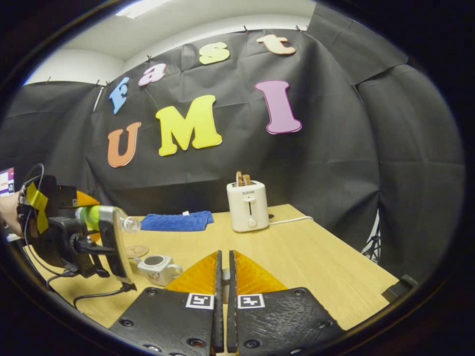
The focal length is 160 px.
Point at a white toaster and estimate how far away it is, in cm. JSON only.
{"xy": [247, 196], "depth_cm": 49.3}
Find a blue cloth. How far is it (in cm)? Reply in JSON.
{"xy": [157, 223], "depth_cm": 66.5}
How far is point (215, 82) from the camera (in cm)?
68.9
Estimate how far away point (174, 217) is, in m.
0.735
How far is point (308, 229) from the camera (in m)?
0.445
